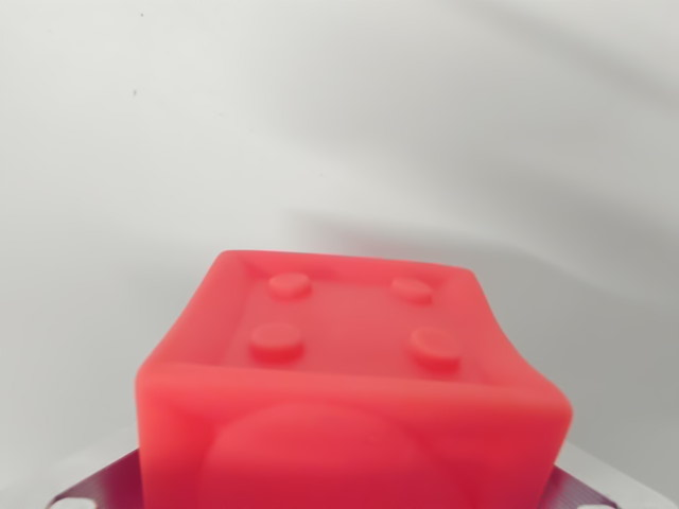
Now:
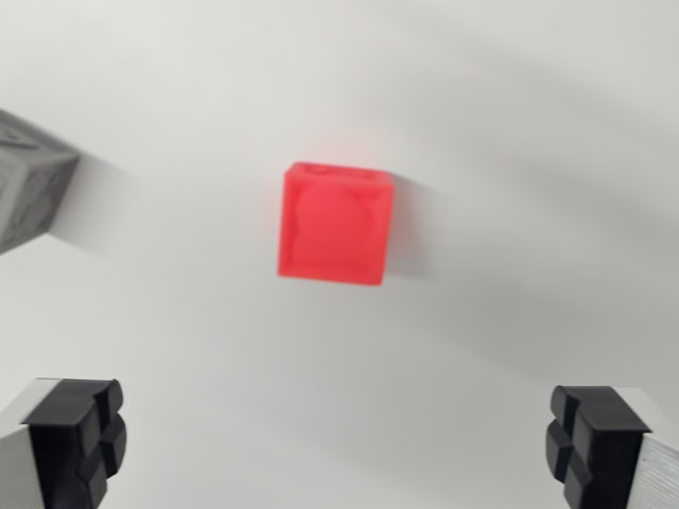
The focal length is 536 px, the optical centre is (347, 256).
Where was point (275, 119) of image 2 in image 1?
[208, 125]
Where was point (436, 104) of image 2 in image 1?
[530, 95]
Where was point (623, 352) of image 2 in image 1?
out of view
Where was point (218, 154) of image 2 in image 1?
[98, 194]
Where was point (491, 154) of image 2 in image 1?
[634, 193]
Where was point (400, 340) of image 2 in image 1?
out of view
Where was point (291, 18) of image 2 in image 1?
out of view
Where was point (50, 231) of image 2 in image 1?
out of view
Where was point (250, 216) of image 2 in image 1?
[168, 309]
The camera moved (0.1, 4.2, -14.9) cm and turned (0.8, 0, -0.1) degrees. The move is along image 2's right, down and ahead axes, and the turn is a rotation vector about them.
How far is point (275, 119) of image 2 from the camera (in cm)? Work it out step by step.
Same point in image 1: (208, 125)
Lens distortion: small
With the camera's turn undone = (208, 125) rotated by (-0.8, 0, 0.1) degrees = (209, 133)
Parallax in x = 209 - 275 = -66 px
Pixels from centre = 209 - 347 = -138 px
Depth = (focal length * move right - pixels from centre * move ahead) / parallax = (536 * 0.1 - (-138) * (-14.9)) / (-66) = (53.6 - 2056.2) / (-66) = -2002.6 / (-66) = 30.3 cm
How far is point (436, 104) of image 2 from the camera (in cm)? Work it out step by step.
Same point in image 1: (530, 95)
Lens distortion: small
With the camera's turn undone = (530, 95) rotated by (-0.8, 0, 0.1) degrees = (530, 103)
Parallax in x = 530 - 436 = 94 px
Pixels from centre = 530 - 347 = 183 px
Depth = (focal length * move right - pixels from centre * move ahead) / parallax = (536 * 0.1 - 183 * (-14.9)) / 94 = (53.6 - (-2726.7)) / 94 = 2780.3 / 94 = 29.6 cm
